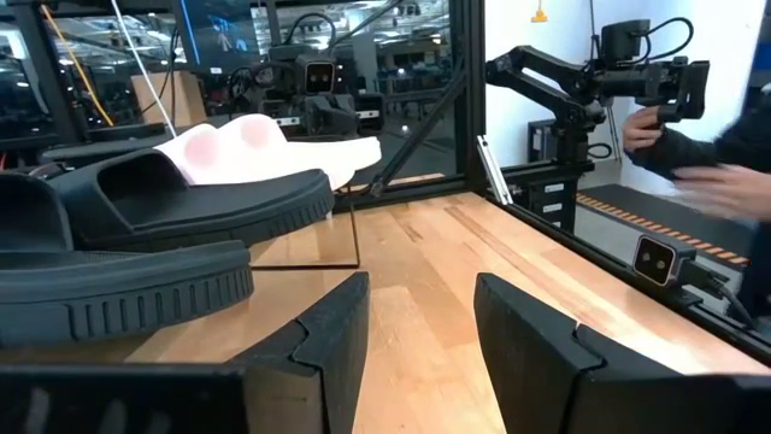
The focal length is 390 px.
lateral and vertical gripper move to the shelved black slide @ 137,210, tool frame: 0.174 m left; 0.024 m down
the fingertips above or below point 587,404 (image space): above
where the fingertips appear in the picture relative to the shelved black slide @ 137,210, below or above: below
